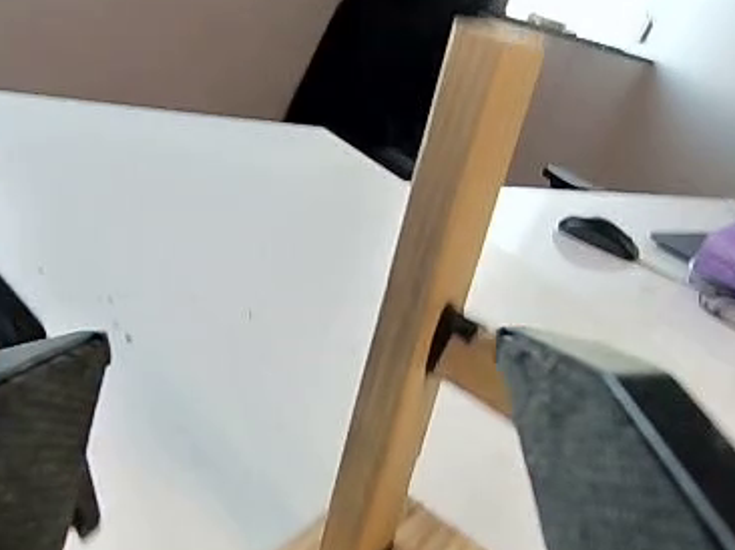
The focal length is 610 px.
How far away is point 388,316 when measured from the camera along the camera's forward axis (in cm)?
19.5

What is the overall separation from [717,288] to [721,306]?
0.164 feet

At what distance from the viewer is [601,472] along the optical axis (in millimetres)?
72

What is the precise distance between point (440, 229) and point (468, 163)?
0.020 meters

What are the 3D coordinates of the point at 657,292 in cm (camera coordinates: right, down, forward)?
(30.7, 1.9, 67.1)

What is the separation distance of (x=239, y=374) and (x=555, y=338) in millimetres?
282

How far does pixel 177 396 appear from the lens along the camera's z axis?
0.321 m

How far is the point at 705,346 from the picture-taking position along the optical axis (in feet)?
1.918

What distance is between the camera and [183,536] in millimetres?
242

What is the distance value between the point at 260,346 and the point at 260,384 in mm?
37

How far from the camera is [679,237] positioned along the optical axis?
2.761ft

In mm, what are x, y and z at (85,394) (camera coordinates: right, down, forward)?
(-43, 18, 90)

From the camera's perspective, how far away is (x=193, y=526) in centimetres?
24.8

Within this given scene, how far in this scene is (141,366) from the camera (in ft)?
1.097

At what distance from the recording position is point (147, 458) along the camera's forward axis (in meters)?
0.276

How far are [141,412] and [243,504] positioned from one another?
3.06 inches

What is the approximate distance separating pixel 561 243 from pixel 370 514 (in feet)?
1.810

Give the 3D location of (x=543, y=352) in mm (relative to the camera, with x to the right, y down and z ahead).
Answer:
(25, 11, 90)
